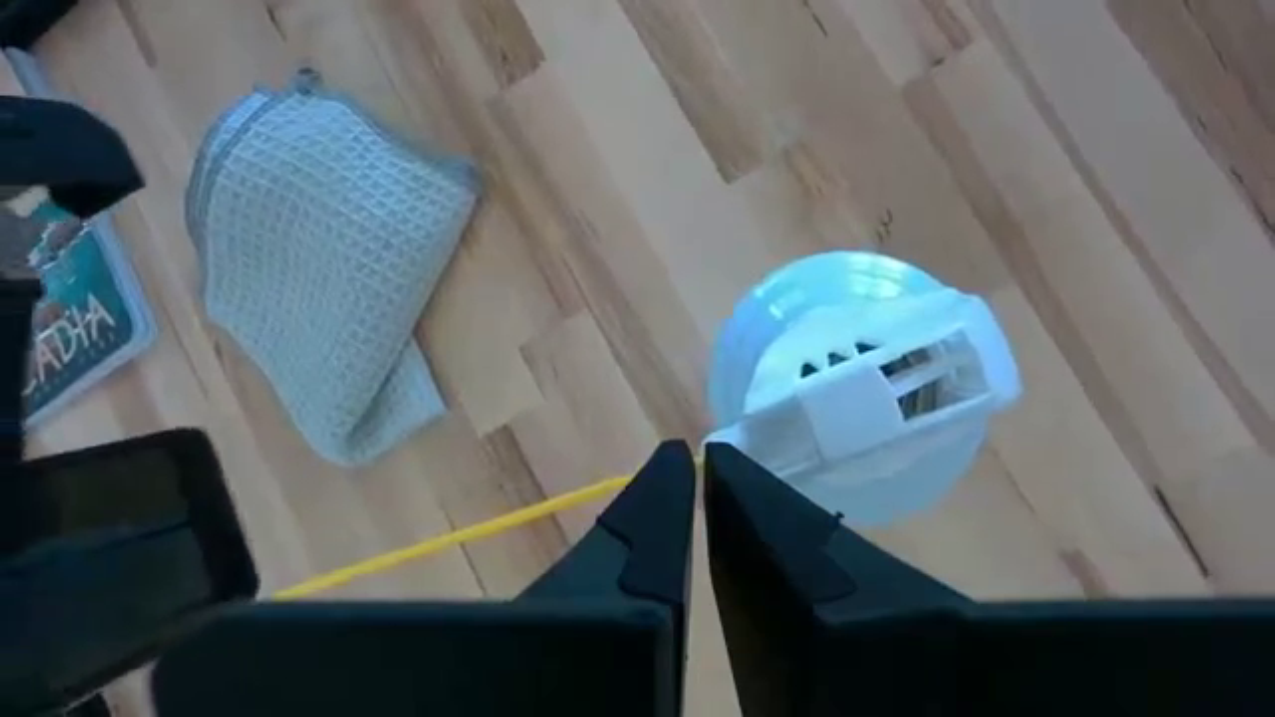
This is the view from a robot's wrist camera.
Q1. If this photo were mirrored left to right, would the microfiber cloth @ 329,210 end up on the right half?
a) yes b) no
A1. a

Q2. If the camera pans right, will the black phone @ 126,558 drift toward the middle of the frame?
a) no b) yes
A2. a

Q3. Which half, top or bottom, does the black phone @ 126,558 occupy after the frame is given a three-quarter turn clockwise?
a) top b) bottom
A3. b

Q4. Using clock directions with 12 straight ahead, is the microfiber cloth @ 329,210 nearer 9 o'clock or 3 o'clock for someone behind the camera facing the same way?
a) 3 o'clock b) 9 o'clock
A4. b

